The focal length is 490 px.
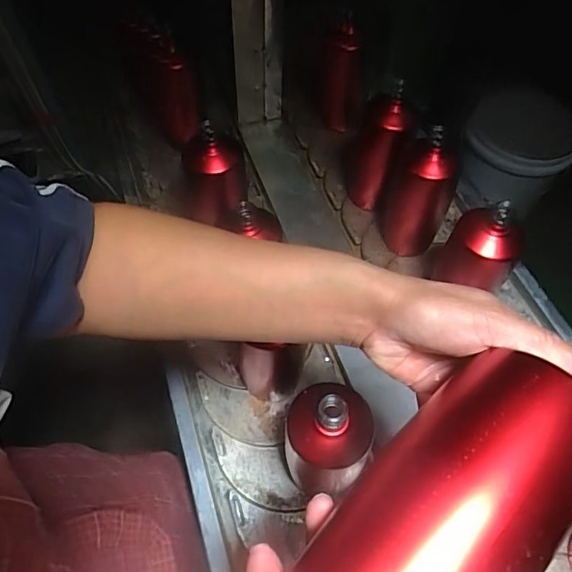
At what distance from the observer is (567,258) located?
144.7cm

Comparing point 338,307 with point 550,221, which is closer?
point 338,307

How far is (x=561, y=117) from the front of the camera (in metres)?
1.19

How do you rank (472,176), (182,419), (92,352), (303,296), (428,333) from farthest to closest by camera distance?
(472,176), (92,352), (182,419), (303,296), (428,333)

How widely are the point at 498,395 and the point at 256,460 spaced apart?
401 mm

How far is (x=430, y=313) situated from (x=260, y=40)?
604mm

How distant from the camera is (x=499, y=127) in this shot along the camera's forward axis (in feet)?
4.08

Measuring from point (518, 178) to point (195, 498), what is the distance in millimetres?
1239

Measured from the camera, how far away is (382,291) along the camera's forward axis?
11.43 inches

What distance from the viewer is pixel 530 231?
1.50 m

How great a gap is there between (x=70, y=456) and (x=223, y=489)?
0.20 m

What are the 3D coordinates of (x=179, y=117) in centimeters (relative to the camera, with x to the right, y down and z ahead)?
(-17.5, -27.7, 79.8)

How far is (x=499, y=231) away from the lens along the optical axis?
54.7cm

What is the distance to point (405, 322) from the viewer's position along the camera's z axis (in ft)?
0.92

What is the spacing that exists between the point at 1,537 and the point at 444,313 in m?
0.24

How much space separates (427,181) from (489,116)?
0.76 m

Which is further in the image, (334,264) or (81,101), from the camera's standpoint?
(81,101)

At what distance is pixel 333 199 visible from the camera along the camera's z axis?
810 millimetres

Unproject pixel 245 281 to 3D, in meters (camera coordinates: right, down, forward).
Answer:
(-0.025, -0.003, 0.304)

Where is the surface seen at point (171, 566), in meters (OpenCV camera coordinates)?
(-0.097, 0.237, 0.415)

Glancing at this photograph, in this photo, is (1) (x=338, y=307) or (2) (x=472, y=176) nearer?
(1) (x=338, y=307)

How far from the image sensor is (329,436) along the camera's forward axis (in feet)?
1.41

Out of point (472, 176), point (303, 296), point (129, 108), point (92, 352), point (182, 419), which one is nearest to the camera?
point (303, 296)
